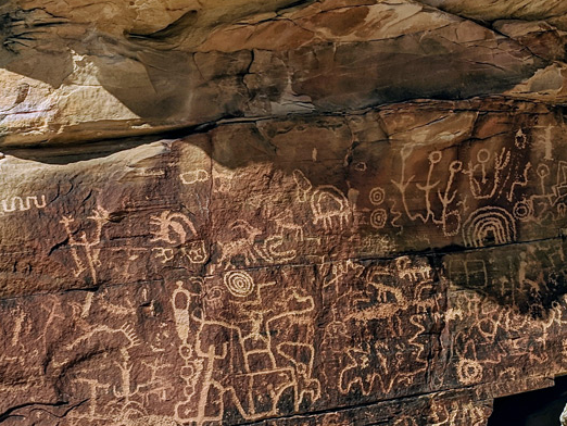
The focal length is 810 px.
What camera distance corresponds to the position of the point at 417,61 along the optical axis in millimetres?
7407

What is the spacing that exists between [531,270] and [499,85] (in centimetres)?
171

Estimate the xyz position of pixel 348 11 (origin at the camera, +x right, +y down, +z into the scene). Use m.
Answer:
(0.55, -1.73, 6.90)

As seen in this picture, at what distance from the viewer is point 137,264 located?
21.0ft

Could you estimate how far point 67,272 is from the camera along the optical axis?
6.22 meters

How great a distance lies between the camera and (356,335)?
22.3 ft

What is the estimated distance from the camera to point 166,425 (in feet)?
20.2

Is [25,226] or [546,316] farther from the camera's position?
[546,316]

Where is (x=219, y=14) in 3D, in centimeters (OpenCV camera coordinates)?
(-54, -169, 680)

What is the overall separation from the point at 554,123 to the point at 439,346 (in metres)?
2.47

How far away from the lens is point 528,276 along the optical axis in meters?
7.44

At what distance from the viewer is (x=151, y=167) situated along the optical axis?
6598 millimetres

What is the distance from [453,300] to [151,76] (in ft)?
10.6

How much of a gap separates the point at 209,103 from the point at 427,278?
2.43 m

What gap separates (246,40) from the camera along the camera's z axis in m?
6.96

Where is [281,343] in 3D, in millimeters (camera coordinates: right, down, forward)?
(-18, 1052, 6578)

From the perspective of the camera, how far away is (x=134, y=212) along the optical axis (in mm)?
6482

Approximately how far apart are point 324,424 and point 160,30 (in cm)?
352

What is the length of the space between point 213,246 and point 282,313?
0.79 metres

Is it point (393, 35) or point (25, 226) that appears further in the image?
point (393, 35)
